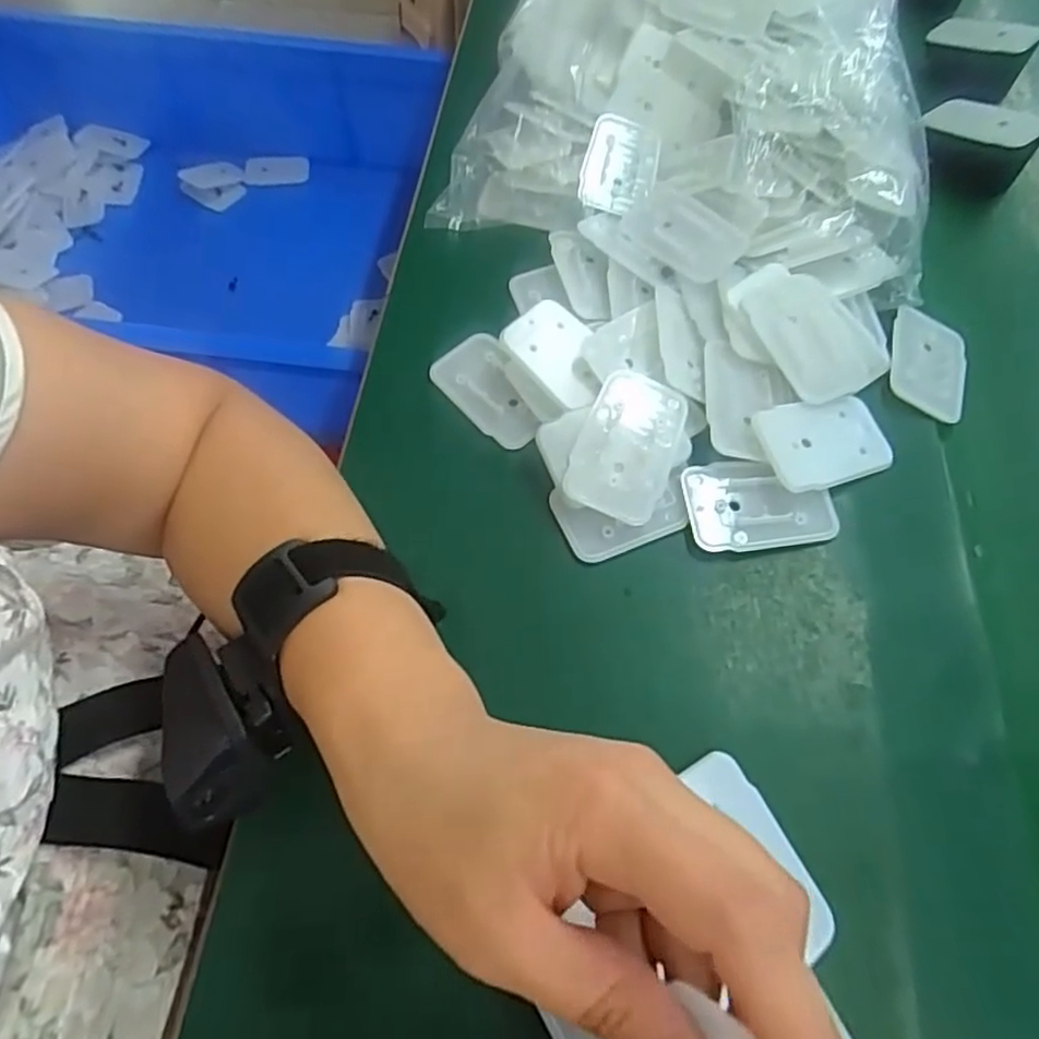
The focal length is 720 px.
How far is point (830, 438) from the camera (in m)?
0.343
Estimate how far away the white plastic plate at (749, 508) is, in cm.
33.5
